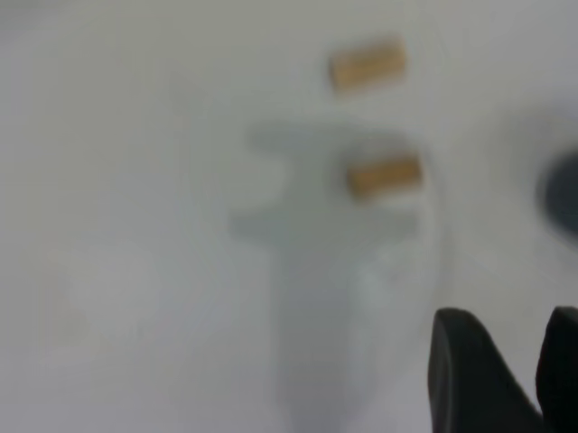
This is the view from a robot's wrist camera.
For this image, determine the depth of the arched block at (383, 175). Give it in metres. 0.472 m
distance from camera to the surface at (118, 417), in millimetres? 538 mm
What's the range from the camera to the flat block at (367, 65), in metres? 0.482 m
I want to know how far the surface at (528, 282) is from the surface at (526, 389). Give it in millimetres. 97 mm
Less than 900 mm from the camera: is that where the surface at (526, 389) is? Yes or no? yes
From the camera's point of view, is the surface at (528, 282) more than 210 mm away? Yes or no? yes
